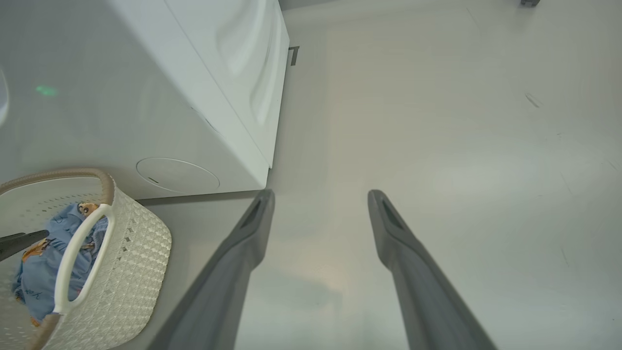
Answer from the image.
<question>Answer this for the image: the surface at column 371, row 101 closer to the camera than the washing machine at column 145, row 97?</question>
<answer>no</answer>
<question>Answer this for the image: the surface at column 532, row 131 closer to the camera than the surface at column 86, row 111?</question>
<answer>no</answer>
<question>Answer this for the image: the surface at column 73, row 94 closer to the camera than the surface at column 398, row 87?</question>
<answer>yes</answer>
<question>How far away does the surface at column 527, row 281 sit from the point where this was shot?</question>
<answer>around 28.5 cm</answer>
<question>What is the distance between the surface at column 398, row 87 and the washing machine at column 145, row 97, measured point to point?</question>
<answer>around 47.7 cm</answer>
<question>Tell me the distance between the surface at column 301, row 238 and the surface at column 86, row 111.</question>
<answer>around 31.1 cm</answer>
